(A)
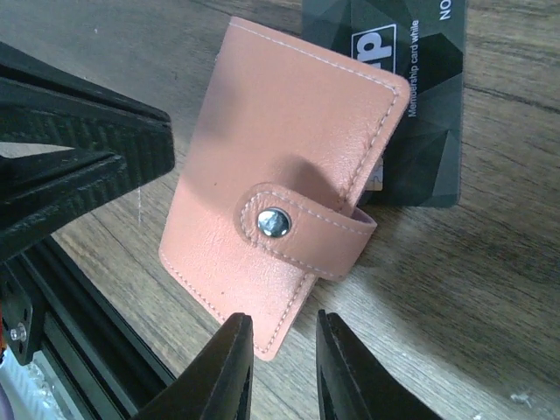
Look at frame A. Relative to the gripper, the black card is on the right.
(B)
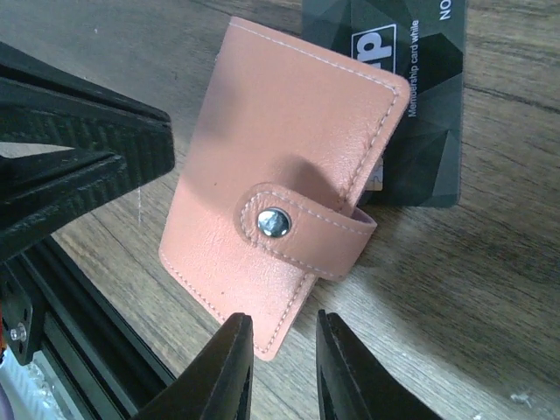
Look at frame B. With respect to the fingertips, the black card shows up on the right side of the frame.
